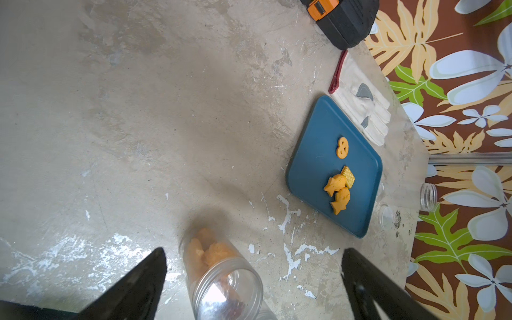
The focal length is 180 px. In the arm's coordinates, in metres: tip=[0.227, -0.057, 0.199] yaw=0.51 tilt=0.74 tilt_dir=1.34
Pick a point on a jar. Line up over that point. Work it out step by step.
Jar: at (224, 284)
Going straight down, the gripper lands at: (185, 202)
Error right in the image ≈ 0.011 m
Error up in the image ≈ -0.050 m
Image right, in the arm's axes = (cos(yaw), sin(yaw)) = (cos(0.51), sin(0.51)) = (0.873, 0.488)
Image up, in the arm's axes = (-sin(yaw), cos(yaw)) = (-0.488, 0.873)
Move = error right · image right + error up · image up = 0.011 · (0.873, 0.488) + (-0.050) · (-0.488, 0.873) = (0.034, -0.038) m
New position = tip + move = (0.227, -0.057) + (0.034, -0.038) = (0.261, -0.095) m
Length of the move = √(0.034² + (-0.038)²) = 0.051 m
Already lined up (within 0.02 m)? 0.051 ≥ 0.02, so no
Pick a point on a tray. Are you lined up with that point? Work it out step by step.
Tray: at (315, 163)
Going straight down, the gripper lands at: (185, 202)
Error right in the image ≈ 0.264 m
Error up in the image ≈ 0.054 m
Image right, in the arm's axes = (cos(yaw), sin(yaw)) = (cos(0.51), sin(0.51)) = (0.873, 0.488)
Image up, in the arm's axes = (-sin(yaw), cos(yaw)) = (-0.488, 0.873)
Move = error right · image right + error up · image up = 0.264 · (0.873, 0.488) + 0.054 · (-0.488, 0.873) = (0.204, 0.176) m
New position = tip + move = (0.227, -0.057) + (0.204, 0.176) = (0.431, 0.119) m
Length of the move = √(0.204² + 0.176²) = 0.269 m
Lined up (within 0.02 m)? 0.269 ≥ 0.02, so no
